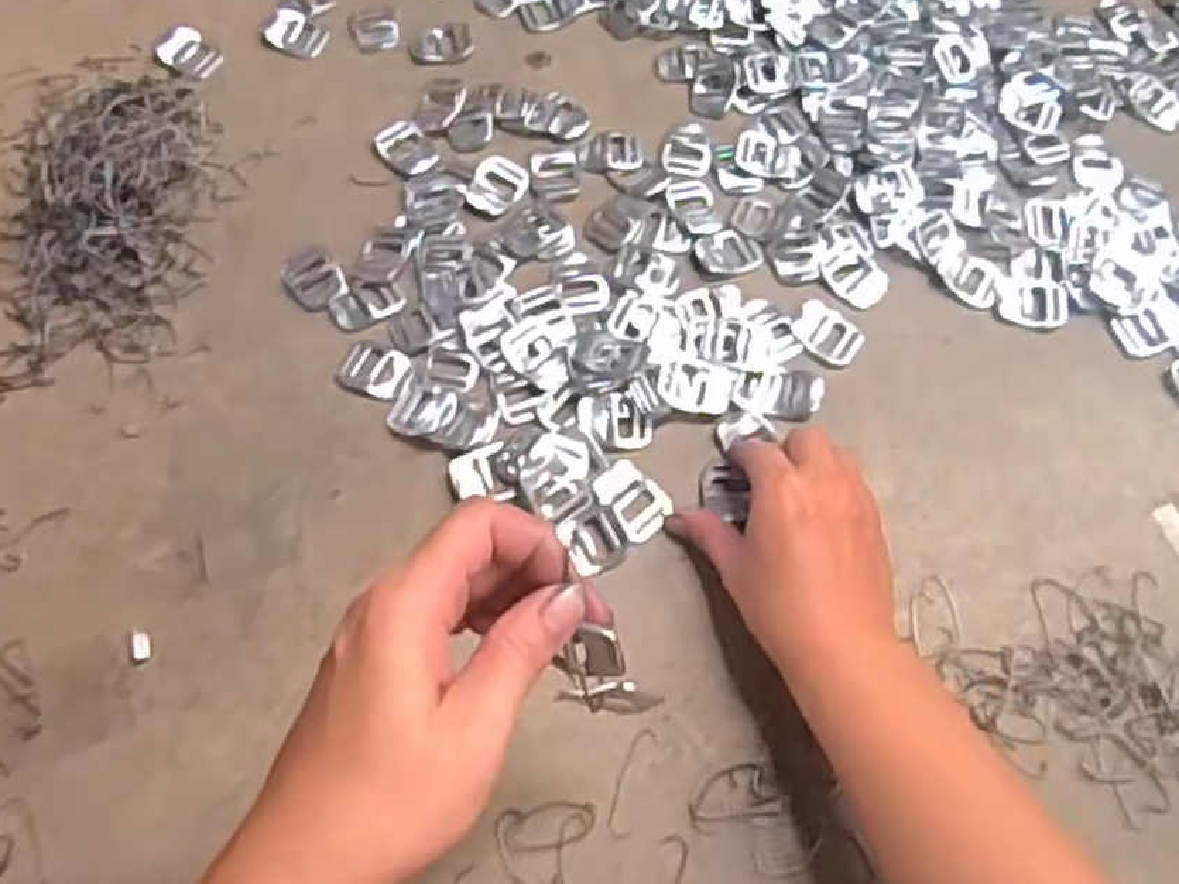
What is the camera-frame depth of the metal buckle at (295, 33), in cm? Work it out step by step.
Edges: (268, 20), (322, 51)
Real size across the line of sight ≈ 4.0 cm
Size in pixels = sqrt((322 - 268)^2 + (51 - 20)^2) = 62 px
Focal length ≈ 1070 px
Distance from the camera = focal length * real size / size in pixels = 1070 * 4.0 / 62 = 69.0 cm
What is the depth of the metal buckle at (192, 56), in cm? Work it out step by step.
Edges: (164, 35), (209, 77)
Real size across the line of sight ≈ 3.9 cm
Size in pixels = sqrt((209 - 164)^2 + (77 - 35)^2) = 62 px
Distance from the camera = focal length * real size / size in pixels = 1070 * 3.9 / 62 = 67.3 cm
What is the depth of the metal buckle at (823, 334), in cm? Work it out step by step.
Edges: (798, 313), (855, 357)
Real size across the line of sight ≈ 4.0 cm
Size in pixels = sqrt((855 - 798)^2 + (357 - 313)^2) = 72 px
Distance from the camera = focal length * real size / size in pixels = 1070 * 4.0 / 72 = 59.4 cm
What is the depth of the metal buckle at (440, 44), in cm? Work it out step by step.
Edges: (408, 53), (472, 39)
Real size across the line of sight ≈ 4.2 cm
Size in pixels = sqrt((472 - 408)^2 + (53 - 39)^2) = 66 px
Distance from the camera = focal length * real size / size in pixels = 1070 * 4.2 / 66 = 68.1 cm
